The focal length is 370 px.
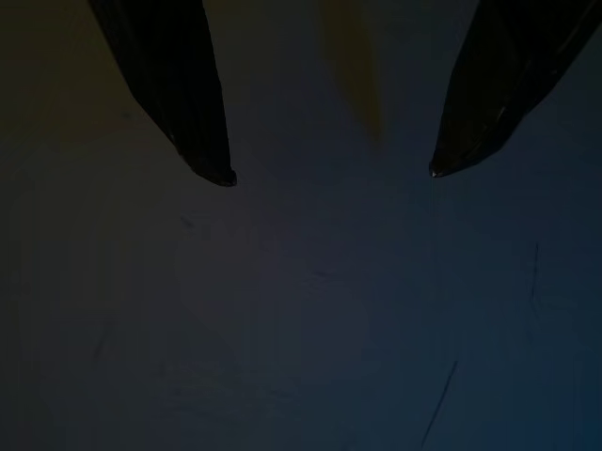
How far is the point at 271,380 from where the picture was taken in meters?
0.13

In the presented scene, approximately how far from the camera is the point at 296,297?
0.411 ft

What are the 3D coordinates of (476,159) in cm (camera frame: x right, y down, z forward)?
(4.1, -1.7, 8.8)

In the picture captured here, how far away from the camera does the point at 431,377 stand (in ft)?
0.44

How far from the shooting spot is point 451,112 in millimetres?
95

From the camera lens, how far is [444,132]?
10.0 centimetres

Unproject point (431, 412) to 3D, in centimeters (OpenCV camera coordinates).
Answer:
(4.8, 6.6, 13.5)

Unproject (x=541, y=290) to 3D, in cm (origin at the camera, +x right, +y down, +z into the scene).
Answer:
(8.5, 2.1, 13.2)

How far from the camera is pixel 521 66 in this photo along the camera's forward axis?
0.07 meters

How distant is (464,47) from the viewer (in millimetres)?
90

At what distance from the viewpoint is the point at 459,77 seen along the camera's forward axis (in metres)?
0.09

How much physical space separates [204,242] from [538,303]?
0.12 metres

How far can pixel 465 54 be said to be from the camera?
3.51 inches
